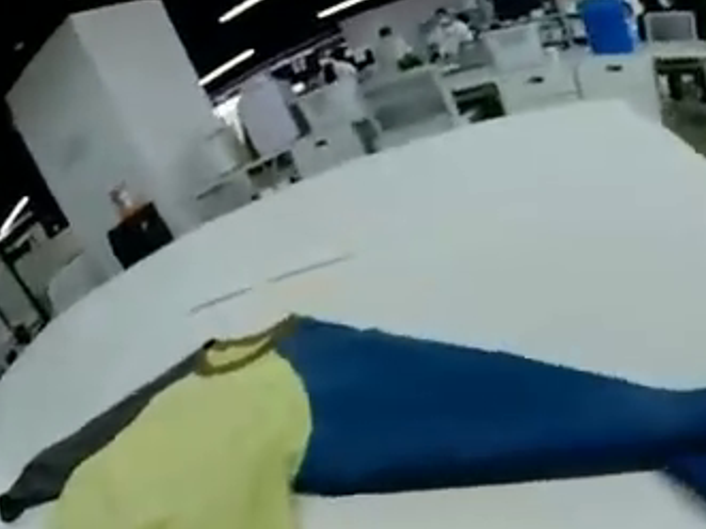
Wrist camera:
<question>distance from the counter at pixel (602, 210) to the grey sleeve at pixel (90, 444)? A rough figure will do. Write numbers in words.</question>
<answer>Sixty-four centimetres.</answer>
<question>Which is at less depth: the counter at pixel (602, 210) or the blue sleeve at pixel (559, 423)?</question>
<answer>The blue sleeve.</answer>
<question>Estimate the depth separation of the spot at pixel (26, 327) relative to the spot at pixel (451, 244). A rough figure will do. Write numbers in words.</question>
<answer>Four hundred thirty-four centimetres.</answer>
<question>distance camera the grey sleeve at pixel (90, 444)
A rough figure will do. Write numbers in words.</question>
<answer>Forty-seven centimetres.</answer>
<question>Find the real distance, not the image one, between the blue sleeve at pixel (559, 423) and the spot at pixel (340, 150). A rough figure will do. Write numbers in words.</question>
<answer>Two hundred forty-one centimetres.</answer>
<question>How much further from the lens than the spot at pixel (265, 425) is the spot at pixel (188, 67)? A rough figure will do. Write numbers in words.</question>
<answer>Three hundred two centimetres.</answer>
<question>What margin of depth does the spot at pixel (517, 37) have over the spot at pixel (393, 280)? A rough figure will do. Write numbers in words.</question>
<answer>One hundred fifty-seven centimetres.</answer>
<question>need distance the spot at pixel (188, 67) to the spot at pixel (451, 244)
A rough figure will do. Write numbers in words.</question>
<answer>Three hundred sixty-three centimetres.</answer>
